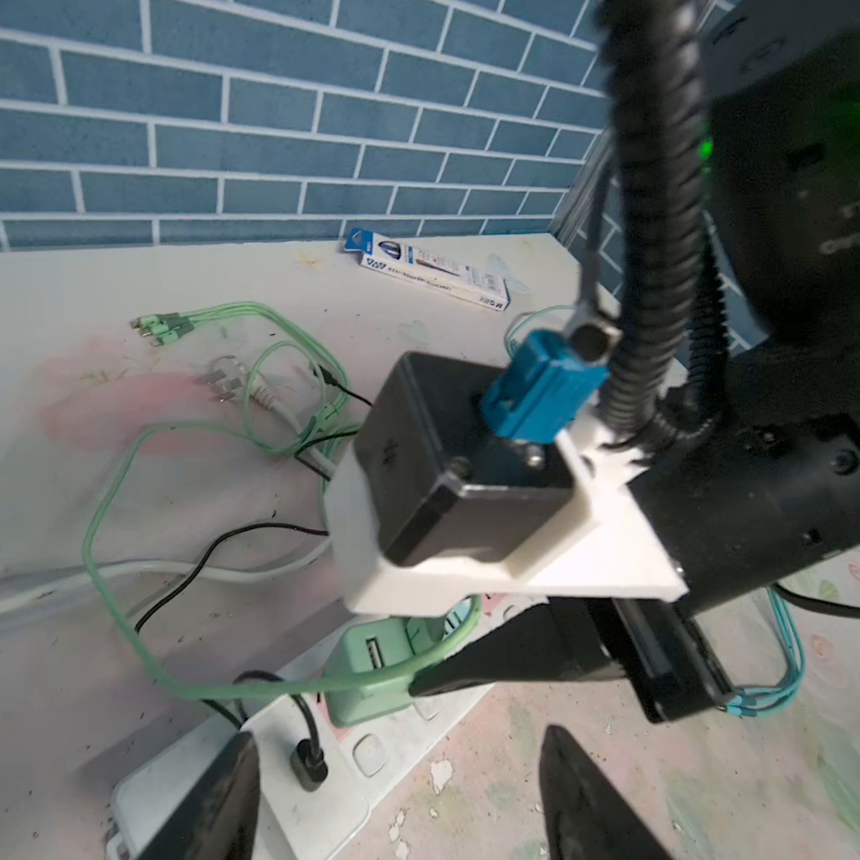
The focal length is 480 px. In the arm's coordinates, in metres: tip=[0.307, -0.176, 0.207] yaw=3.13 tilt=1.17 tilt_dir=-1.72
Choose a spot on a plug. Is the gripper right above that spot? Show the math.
Plug: at (352, 658)
Where the gripper would land: (291, 816)
Offset right in the picture ~ 0.012 m
Offset up in the picture ~ 0.044 m
Picture right, in the arm's axes = (cos(yaw), sin(yaw)) = (cos(3.13), sin(3.13)) = (-1.000, 0.012)
Picture up, in the arm's axes = (-sin(yaw), cos(yaw)) = (-0.012, -1.000)
Move = offset right * picture right + offset up * picture up = 0.012 * (-1.000, 0.012) + 0.044 * (-0.012, -1.000) = (-0.013, -0.044) m
Goal = tip + move = (0.307, -0.176) + (-0.013, -0.044) = (0.294, -0.220) m
Length of the move = sqrt((-0.013)**2 + (-0.044)**2) = 0.046 m
Lined up (within 0.02 m)? 0.046 >= 0.02, so no
